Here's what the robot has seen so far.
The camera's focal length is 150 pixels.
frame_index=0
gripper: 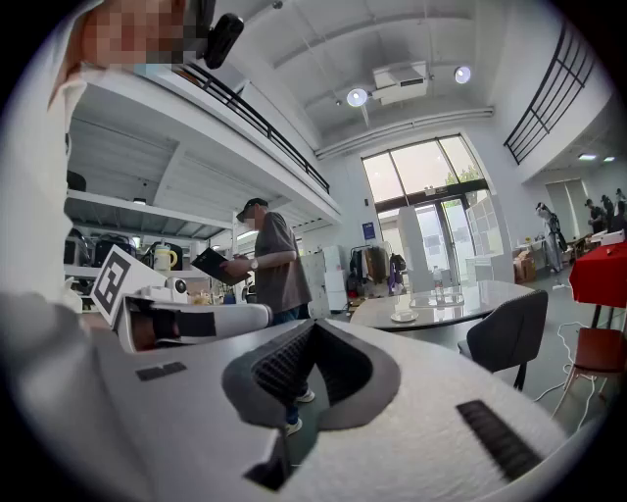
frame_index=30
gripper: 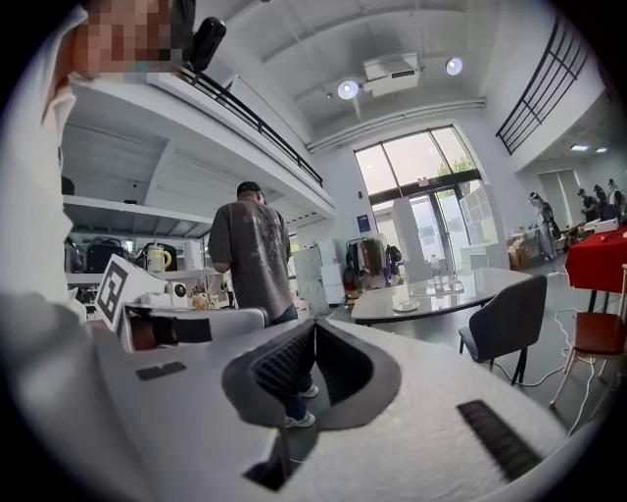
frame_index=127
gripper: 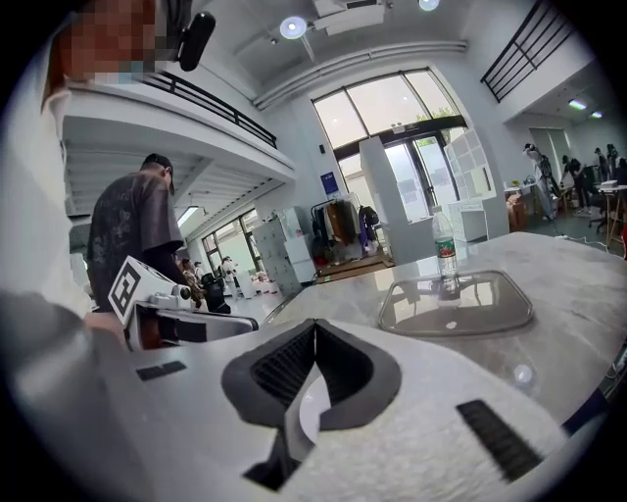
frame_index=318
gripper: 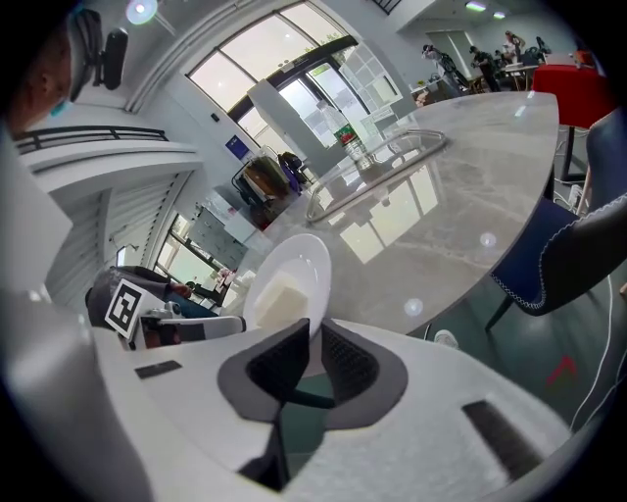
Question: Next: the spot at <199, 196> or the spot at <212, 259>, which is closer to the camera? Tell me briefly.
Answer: Looks like the spot at <199, 196>.

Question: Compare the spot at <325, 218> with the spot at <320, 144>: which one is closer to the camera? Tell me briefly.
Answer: Going with the spot at <325, 218>.

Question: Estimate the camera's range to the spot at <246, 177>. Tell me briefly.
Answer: Somewhere near 2.38 m.

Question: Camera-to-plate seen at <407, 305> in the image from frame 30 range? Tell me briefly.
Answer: Approximately 0.73 m.

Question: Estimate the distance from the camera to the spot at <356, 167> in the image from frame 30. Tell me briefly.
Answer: Approximately 4.08 m.

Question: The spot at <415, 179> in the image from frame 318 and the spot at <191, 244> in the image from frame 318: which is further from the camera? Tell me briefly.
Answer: The spot at <191, 244> in the image from frame 318.

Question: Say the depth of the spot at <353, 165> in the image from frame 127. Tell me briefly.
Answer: About 3.23 m from the camera.

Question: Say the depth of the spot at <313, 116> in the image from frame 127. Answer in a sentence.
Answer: The camera is 2.94 m from the spot at <313, 116> in the image from frame 127.

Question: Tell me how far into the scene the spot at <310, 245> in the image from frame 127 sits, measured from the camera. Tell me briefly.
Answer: Somewhere near 3.09 m.

